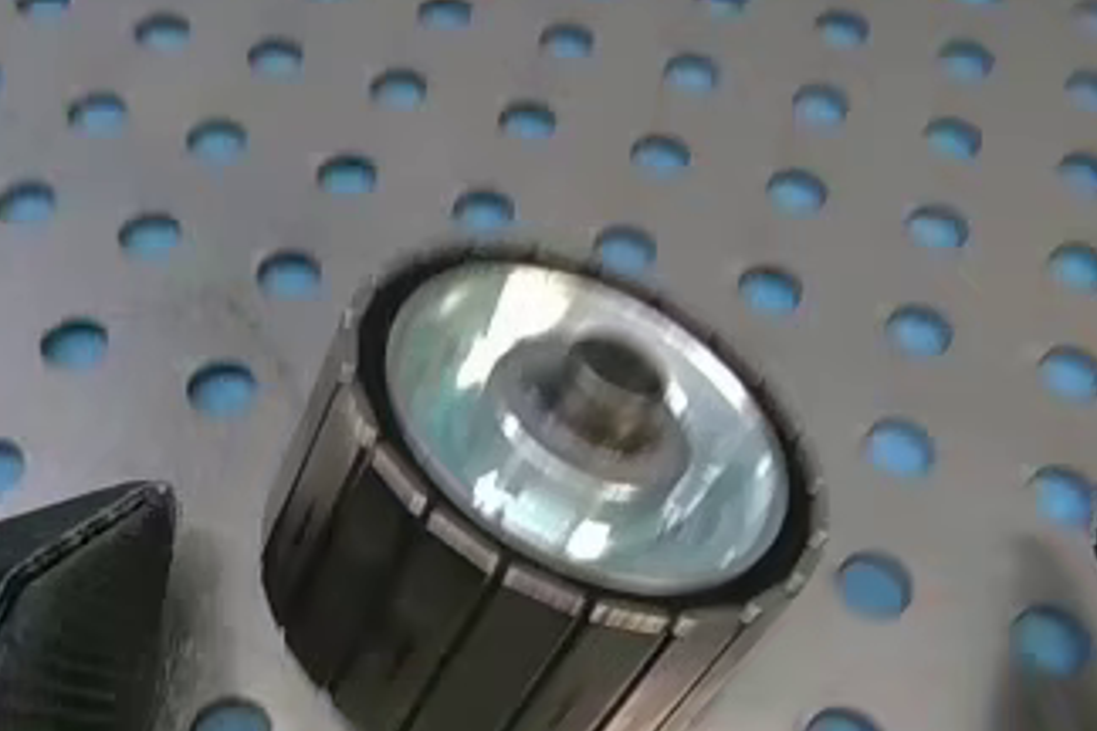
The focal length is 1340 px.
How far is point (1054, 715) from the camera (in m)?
0.109
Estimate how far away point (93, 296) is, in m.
0.130
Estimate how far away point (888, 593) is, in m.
0.115
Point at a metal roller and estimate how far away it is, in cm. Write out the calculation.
Pixel: (550, 509)
Edges: (300, 430), (766, 624)
Span in pixels = sqrt((766 - 300)**2 + (624 - 430)**2) = 505 px
True span ~ 3.5 cm
Distance from the camera = focal length * true span / span in pixels = 1340 * 3.5 / 505 = 9.3 cm
